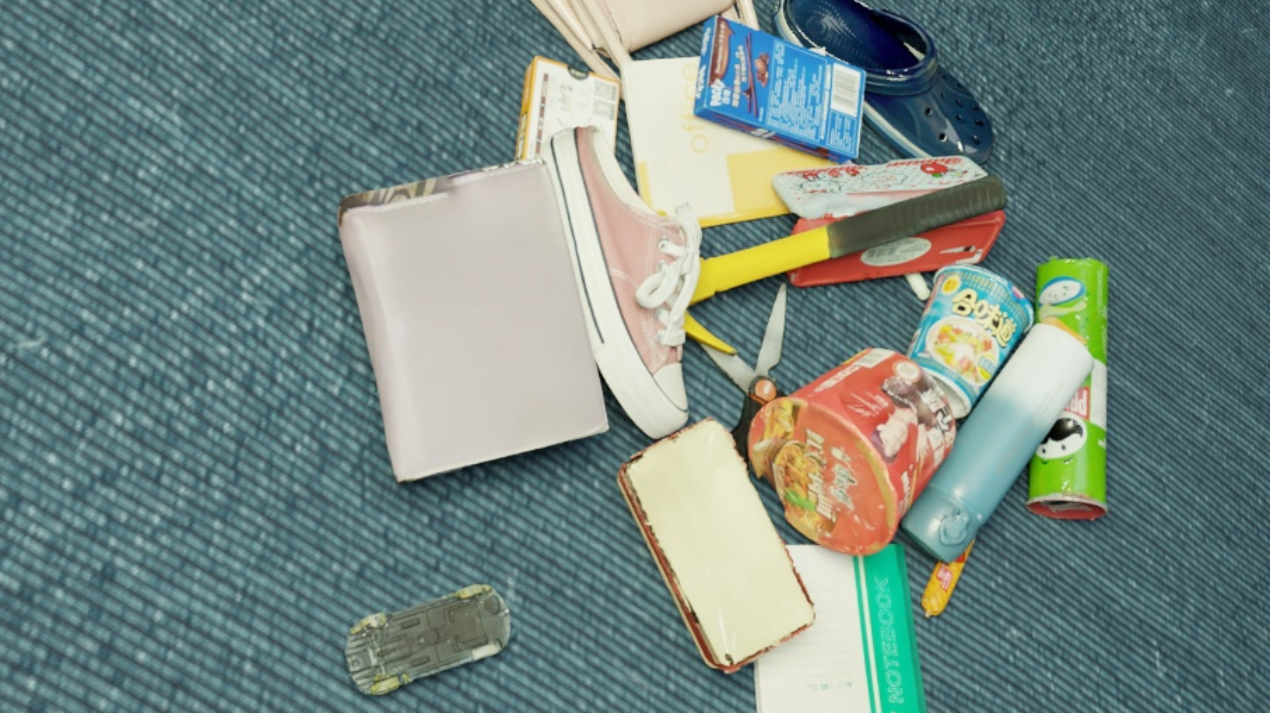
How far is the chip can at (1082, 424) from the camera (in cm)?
117.4
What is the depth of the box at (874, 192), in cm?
113.3
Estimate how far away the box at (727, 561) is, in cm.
93.0
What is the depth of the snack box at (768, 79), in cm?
110.4
